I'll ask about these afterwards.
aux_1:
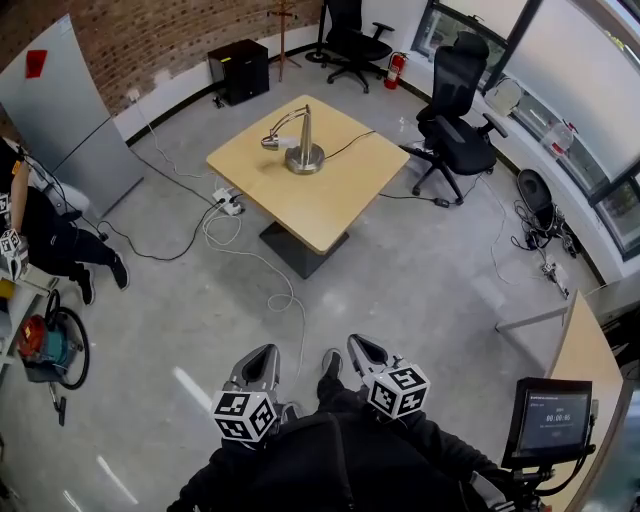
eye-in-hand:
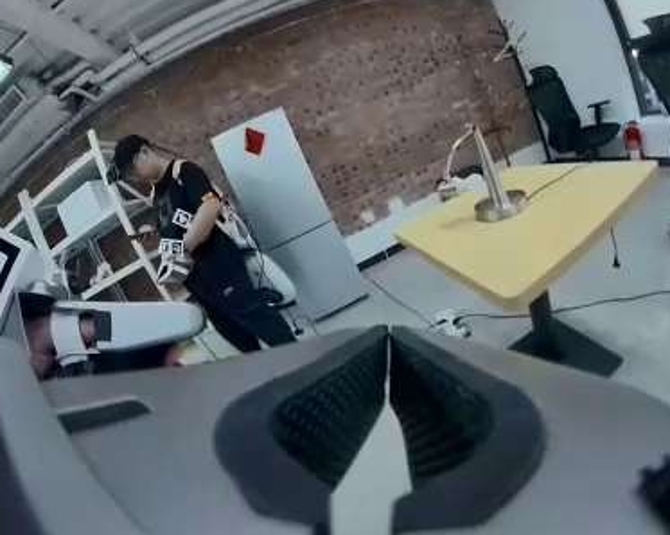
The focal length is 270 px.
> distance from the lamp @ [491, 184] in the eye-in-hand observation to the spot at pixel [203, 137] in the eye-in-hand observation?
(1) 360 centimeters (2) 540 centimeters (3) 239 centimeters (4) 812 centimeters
3
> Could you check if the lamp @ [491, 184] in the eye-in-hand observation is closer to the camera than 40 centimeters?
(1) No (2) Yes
1
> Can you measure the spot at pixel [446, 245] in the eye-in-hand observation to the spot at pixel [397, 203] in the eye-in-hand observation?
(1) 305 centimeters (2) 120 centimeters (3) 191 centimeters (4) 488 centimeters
3
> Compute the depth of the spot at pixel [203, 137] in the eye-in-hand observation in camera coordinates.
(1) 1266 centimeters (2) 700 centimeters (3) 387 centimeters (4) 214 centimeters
4
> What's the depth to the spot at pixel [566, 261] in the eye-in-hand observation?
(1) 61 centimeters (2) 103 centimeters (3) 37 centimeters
3
